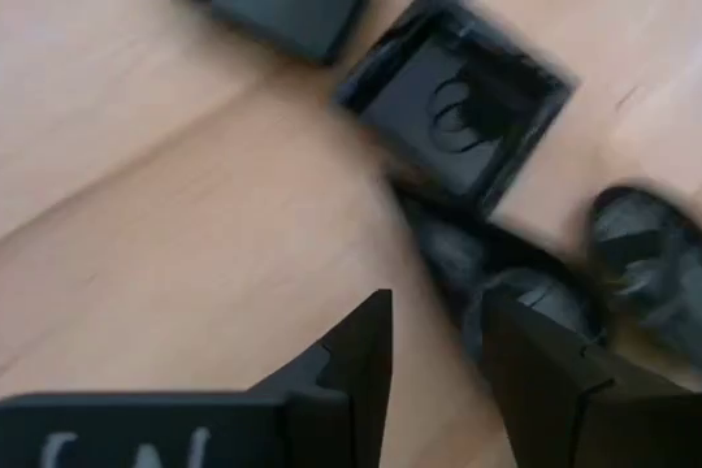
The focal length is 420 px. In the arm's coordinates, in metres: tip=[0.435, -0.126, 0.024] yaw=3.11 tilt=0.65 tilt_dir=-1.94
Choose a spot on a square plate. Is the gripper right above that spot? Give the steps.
Square plate: pixel (451, 104)
Going straight down, the gripper lands at: (416, 317)
Offset right in the image ~ 0.011 m
Offset up in the image ~ 0.070 m
Image right, in the arm's axes = (cos(yaw), sin(yaw)) = (cos(3.11), sin(3.11)) = (-1.000, 0.032)
Image up, in the arm's axes = (-sin(yaw), cos(yaw)) = (-0.032, -1.000)
Move = offset right * image right + offset up * image up = 0.011 * (-1.000, 0.032) + 0.070 * (-0.032, -1.000) = (-0.013, -0.070) m
New position = tip + move = (0.435, -0.126) + (-0.013, -0.070) = (0.422, -0.196) m
Distance to move = sqrt((-0.013)**2 + (-0.070)**2) = 0.071 m
Lined up (within 0.02 m)? 0.071 >= 0.02, so no
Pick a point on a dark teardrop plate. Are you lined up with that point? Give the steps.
Dark teardrop plate: pixel (503, 278)
Going straight down, the gripper lands at: (416, 317)
Offset right in the image ~ 0.024 m
Offset up in the image ~ 0.011 m
Image right, in the arm's axes = (cos(yaw), sin(yaw)) = (cos(3.11), sin(3.11)) = (-1.000, 0.032)
Image up, in the arm's axes = (-sin(yaw), cos(yaw)) = (-0.032, -1.000)
Move = offset right * image right + offset up * image up = 0.024 * (-1.000, 0.032) + 0.011 * (-0.032, -1.000) = (-0.024, -0.010) m
New position = tip + move = (0.435, -0.126) + (-0.024, -0.010) = (0.411, -0.136) m
Distance to move = sqrt((-0.024)**2 + (-0.010)**2) = 0.026 m
Lined up (within 0.02 m)? 0.026 >= 0.02, so no
